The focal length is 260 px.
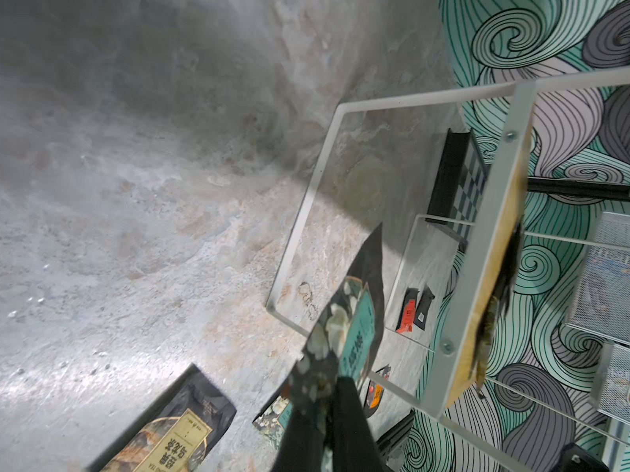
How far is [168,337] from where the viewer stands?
189mm

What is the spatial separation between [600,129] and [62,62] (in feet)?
2.702

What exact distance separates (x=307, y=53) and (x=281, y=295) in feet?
0.675

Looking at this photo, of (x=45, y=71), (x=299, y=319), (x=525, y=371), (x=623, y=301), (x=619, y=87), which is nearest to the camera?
(x=45, y=71)

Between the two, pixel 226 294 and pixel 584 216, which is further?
pixel 584 216

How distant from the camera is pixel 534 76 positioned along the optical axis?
0.474 meters

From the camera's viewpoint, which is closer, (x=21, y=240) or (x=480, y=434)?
(x=21, y=240)

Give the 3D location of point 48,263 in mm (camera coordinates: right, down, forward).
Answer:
(-133, 13, 138)

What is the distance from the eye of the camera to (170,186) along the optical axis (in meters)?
0.171

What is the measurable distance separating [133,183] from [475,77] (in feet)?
2.042

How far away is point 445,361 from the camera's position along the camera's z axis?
0.483 ft

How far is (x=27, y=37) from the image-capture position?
120 mm

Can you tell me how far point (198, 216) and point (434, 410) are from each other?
186 mm

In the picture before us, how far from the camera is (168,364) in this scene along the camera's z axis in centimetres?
19.3

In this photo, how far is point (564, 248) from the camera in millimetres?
696

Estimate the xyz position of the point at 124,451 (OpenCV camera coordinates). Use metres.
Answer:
(-0.127, 0.135, 0.180)

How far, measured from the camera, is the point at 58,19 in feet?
0.409
